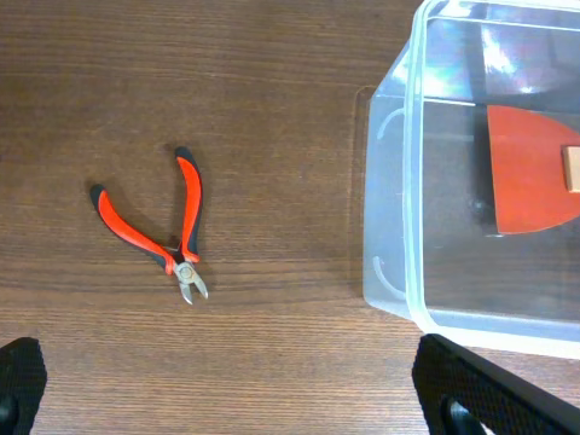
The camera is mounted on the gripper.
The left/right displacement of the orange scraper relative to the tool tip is 25 cm right.
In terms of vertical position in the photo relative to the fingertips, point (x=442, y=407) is further down.
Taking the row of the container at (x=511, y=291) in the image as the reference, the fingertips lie below it.
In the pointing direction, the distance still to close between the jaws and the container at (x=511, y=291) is 16 cm.
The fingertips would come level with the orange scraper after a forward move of 21 cm.
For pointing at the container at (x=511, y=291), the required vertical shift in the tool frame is down.
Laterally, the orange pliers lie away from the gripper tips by 4 cm left.
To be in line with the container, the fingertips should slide 20 cm right.
